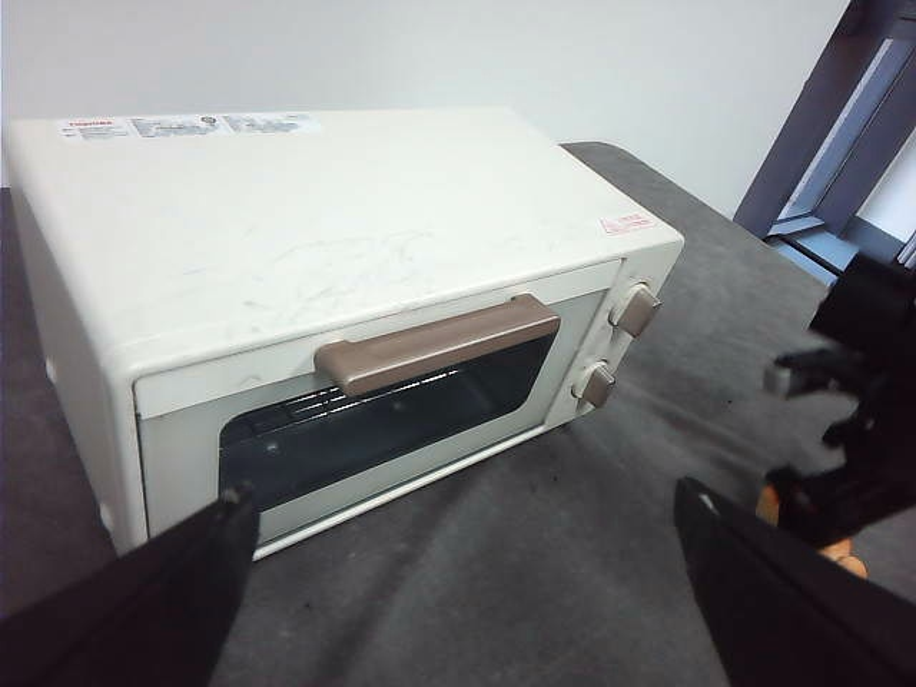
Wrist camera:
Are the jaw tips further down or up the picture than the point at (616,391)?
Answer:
The jaw tips are further down in the picture.
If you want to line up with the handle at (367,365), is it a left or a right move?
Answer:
Left for the handle at (367,365).
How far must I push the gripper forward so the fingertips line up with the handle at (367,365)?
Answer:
0.160 meters in the pointing direction.
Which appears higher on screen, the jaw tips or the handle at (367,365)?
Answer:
In the frame, the handle at (367,365) appears higher than the jaw tips.
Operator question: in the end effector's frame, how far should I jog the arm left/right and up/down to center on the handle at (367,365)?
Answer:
The gripper should go 0.046 meters to the left and 0.038 meters down.
